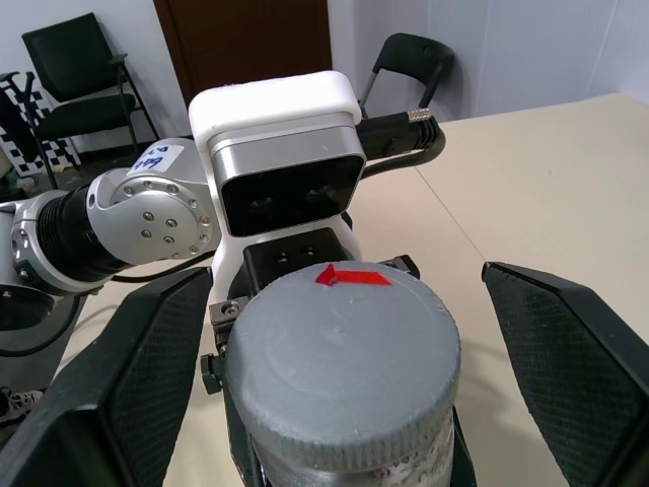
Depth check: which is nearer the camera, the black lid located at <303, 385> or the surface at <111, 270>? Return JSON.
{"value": null}

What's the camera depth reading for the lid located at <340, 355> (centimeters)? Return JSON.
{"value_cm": 7.5}

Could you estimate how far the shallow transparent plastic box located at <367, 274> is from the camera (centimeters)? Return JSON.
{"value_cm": null}

